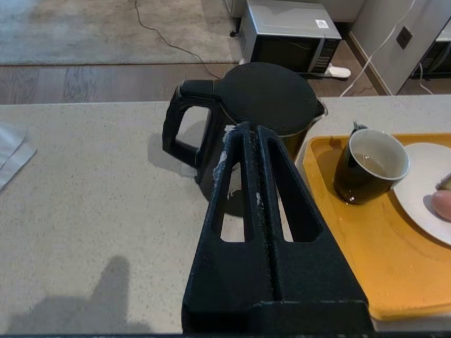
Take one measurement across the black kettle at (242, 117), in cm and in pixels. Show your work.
True span ≈ 20.4 cm
Endpoints: (168, 152), (310, 87)
Span in the image = √((310 − 168)² + (152 − 87)²) = 156 px
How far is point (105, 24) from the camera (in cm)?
205.0
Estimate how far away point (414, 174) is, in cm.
59.0
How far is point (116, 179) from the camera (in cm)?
51.5
